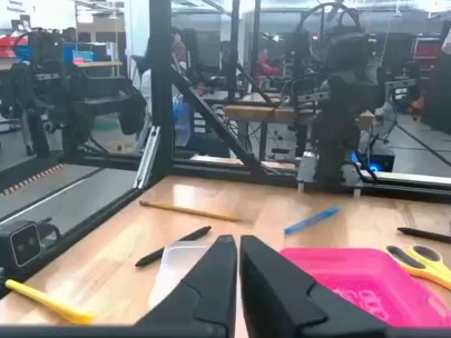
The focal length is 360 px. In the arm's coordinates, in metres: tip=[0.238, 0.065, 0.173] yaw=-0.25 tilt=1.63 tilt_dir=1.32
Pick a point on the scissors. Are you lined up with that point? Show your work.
Scissors: at (420, 259)
Where the gripper would land if lowered straight down: below the picture
Gap right in the picture ≈ 0.269 m
Gap up in the picture ≈ 0.316 m
Picture right, in the arm's axes = (cos(yaw), sin(yaw)) = (cos(-0.25), sin(-0.25)) = (0.969, -0.247)
Picture up, in the arm's axes = (-sin(yaw), cos(yaw)) = (0.247, 0.969)
Move = gap right · picture right + gap up · picture up = 0.269 · (0.969, -0.247) + 0.316 · (0.247, 0.969) = (0.339, 0.240) m
Goal = tip + move = (0.238, 0.065) + (0.339, 0.240) = (0.577, 0.305) m
Distance to move = √(0.339² + 0.240²) = 0.415 m
Lined up (within 0.02 m)? 0.415 ≥ 0.02, so no
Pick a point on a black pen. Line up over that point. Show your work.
Black pen: at (202, 231)
Where the gripper would land if lowered straight down: below the picture
Gap right in the picture ≈ -0.013 m
Gap up in the picture ≈ 0.398 m
Picture right, in the arm's axes = (cos(yaw), sin(yaw)) = (cos(-0.25), sin(-0.25)) = (0.969, -0.247)
Picture up, in the arm's axes = (-sin(yaw), cos(yaw)) = (0.247, 0.969)
Move = gap right · picture right + gap up · picture up = -0.013 · (0.969, -0.247) + 0.398 · (0.247, 0.969) = (0.086, 0.389) m
Goal = tip + move = (0.238, 0.065) + (0.086, 0.389) = (0.324, 0.454) m
Distance to move = √(0.086² + 0.389²) = 0.398 m
Already lined up (within 0.02 m)? 0.398 ≥ 0.02, so no
